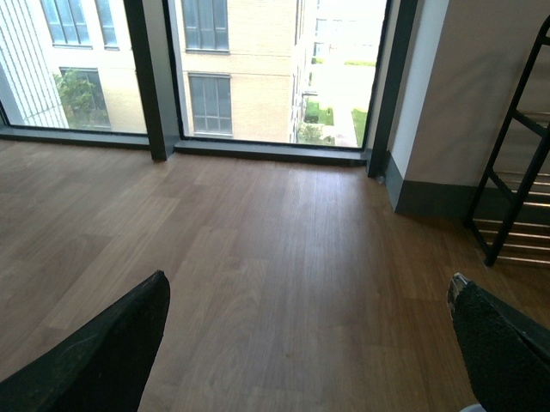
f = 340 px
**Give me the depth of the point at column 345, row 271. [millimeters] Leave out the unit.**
841

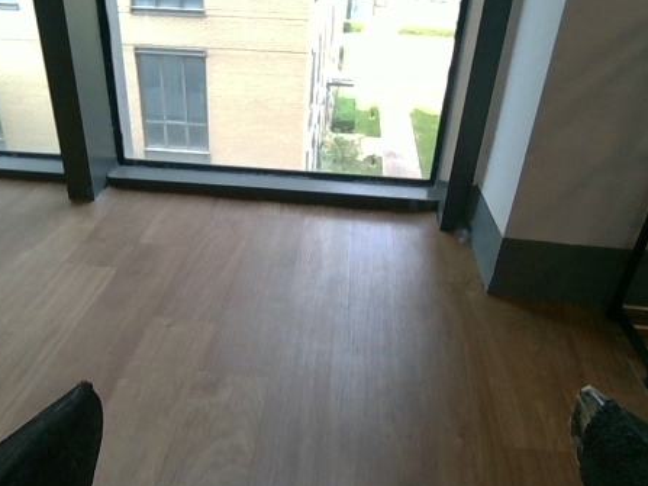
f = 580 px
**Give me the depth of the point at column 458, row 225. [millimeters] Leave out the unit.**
1355

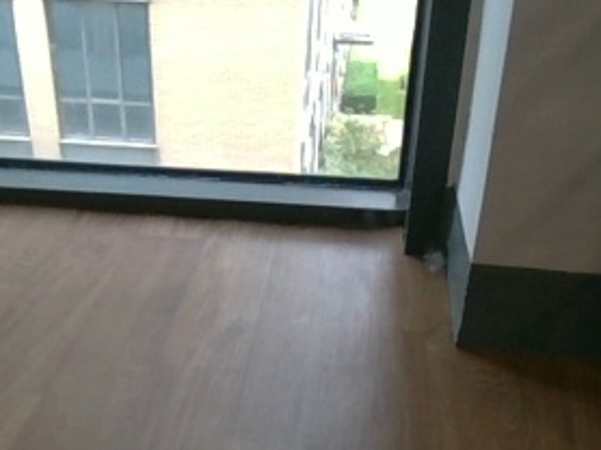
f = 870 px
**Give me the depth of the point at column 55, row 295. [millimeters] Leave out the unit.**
1145

